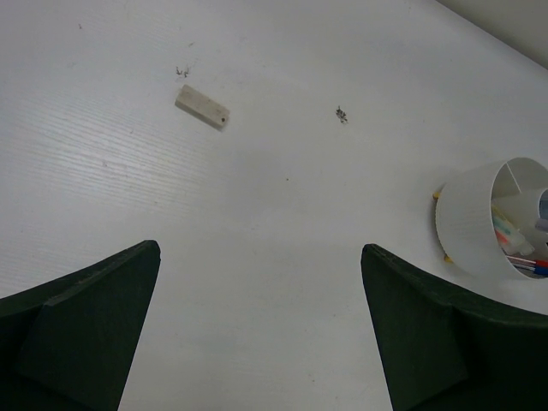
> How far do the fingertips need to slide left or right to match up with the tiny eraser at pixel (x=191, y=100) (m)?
About 0.077 metres left.
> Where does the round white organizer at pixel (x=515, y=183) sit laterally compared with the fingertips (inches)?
Roughly 12.1 inches right.
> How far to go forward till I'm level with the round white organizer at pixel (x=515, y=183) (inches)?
The round white organizer at pixel (x=515, y=183): 8.1 inches.
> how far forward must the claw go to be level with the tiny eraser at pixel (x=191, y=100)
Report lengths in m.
About 0.223 metres along the axis.
